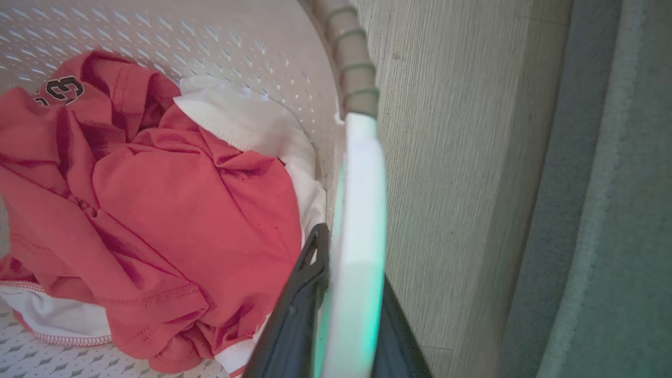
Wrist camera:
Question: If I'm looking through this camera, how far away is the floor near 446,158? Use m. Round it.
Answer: 0.23m

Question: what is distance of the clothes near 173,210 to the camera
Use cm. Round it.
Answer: 17cm

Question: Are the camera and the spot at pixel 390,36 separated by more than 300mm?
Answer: no

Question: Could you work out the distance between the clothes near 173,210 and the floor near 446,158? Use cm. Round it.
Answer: 22cm

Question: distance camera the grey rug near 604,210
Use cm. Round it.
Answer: 10cm

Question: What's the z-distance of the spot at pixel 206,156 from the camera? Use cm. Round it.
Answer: 18cm

